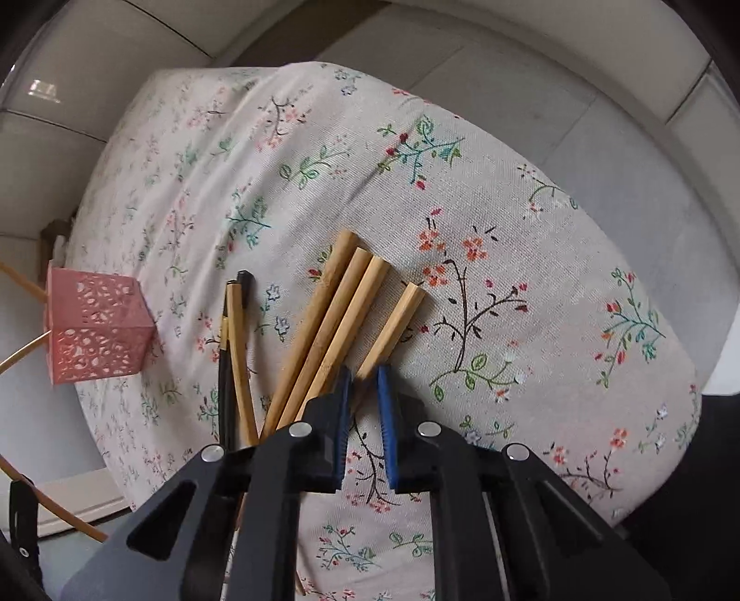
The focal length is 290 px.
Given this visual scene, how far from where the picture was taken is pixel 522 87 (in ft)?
1.18

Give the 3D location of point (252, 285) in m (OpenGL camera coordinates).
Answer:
(-0.062, 0.012, -0.150)

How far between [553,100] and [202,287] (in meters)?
0.62

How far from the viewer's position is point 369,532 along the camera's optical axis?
0.12 meters

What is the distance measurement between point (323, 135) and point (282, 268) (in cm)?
7.8

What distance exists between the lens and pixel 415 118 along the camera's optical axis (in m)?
0.12

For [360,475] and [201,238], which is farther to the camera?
[201,238]

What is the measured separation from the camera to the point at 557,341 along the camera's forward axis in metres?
0.10

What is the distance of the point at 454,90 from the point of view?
405 mm

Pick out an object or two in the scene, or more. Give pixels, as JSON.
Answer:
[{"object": "pink basket", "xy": [93, 324]}]

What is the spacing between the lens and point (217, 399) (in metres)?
0.16

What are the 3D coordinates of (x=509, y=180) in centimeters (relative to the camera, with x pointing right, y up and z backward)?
(6.3, 5.5, -10.4)

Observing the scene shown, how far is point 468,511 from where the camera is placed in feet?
0.16

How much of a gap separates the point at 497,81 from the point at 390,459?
0.62m

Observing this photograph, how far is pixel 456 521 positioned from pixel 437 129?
0.15 m

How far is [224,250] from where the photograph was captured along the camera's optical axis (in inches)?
6.26

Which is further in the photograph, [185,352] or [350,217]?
[185,352]
